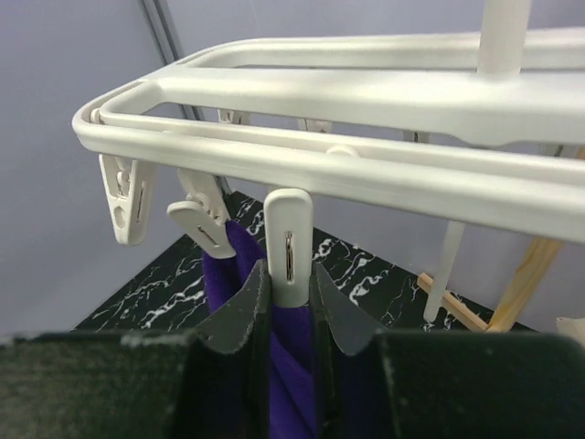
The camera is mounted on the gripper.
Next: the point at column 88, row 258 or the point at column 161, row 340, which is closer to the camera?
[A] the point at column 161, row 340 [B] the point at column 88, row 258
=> A
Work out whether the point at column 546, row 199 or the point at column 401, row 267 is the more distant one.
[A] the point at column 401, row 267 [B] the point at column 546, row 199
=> A
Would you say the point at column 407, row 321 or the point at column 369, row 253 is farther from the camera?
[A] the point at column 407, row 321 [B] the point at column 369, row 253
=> B
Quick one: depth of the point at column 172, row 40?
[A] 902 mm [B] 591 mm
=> B
